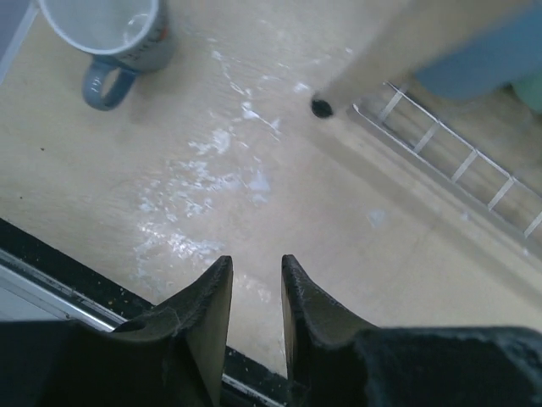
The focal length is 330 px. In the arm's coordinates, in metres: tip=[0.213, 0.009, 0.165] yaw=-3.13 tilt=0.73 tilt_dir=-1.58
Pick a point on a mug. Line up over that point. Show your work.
Mug: at (100, 23)
Spot straight below the gripper: (260, 216)
Gap right in the picture ≈ -0.130 m
Gap up in the picture ≈ 0.160 m
Picture right, in the arm's axes = (cos(yaw), sin(yaw)) = (cos(-3.13), sin(-3.13)) = (-1.000, -0.012)
Picture up, in the arm's axes = (-sin(yaw), cos(yaw)) = (0.012, -1.000)
Move = gap right · picture right + gap up · picture up = -0.130 · (-1.000, -0.012) + 0.160 · (0.012, -1.000) = (0.132, -0.158) m
Target = tip + move = (0.213, 0.009) + (0.132, -0.158) = (0.345, -0.149) m
Length of the move = √(0.132² + (-0.158)²) = 0.206 m
Lined up already (within 0.02 m)? 0.206 ≥ 0.02, so no
